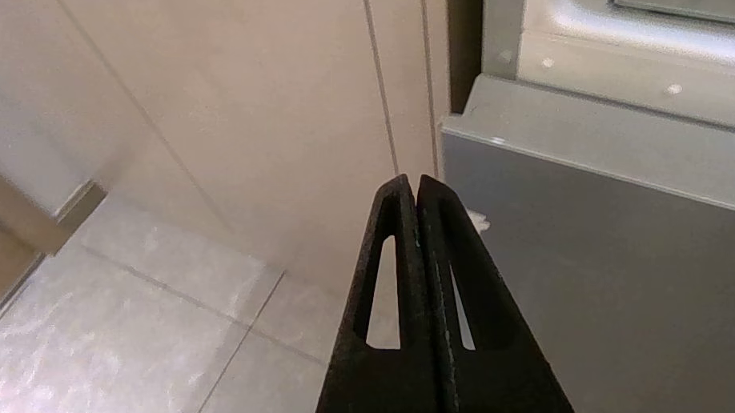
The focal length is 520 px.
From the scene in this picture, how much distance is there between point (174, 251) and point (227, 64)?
0.846 metres

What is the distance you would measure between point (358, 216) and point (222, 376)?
0.589 m

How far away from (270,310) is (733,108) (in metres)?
1.023

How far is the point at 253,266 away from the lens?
4.134 ft

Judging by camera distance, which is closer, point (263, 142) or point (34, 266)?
point (263, 142)

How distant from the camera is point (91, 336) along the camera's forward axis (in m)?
1.233

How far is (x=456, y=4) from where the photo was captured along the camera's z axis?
39.6 centimetres

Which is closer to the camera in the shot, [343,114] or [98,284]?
[343,114]

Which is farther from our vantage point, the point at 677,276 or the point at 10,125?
the point at 10,125

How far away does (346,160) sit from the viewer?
0.651m

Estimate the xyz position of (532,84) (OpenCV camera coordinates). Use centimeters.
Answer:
(12.2, -9.0, 38.2)

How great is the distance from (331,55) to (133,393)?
97.8cm

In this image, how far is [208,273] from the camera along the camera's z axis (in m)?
1.271

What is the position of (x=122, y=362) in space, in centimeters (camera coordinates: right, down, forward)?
(-55.9, 35.5, 118.4)

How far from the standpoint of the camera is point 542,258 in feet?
1.437

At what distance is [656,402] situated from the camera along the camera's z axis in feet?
1.922

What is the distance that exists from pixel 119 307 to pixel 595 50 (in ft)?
4.071

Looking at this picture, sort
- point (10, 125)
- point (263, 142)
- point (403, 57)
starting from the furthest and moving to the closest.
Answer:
point (10, 125)
point (263, 142)
point (403, 57)

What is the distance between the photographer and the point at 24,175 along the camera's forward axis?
125.2 cm

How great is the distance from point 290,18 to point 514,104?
0.767 ft

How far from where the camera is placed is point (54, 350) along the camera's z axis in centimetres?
123.2

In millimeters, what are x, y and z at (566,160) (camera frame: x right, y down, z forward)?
(129, -30, 336)

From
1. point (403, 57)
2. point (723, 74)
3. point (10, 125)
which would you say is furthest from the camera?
point (10, 125)
